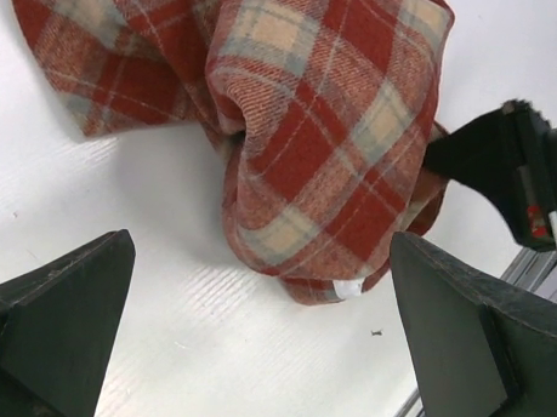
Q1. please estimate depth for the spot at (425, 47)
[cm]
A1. 29.6

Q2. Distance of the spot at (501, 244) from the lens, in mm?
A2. 525

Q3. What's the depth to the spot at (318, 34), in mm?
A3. 255

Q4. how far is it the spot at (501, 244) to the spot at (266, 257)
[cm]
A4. 35.7

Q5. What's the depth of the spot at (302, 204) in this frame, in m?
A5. 0.270

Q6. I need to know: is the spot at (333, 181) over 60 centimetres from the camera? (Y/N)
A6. N.

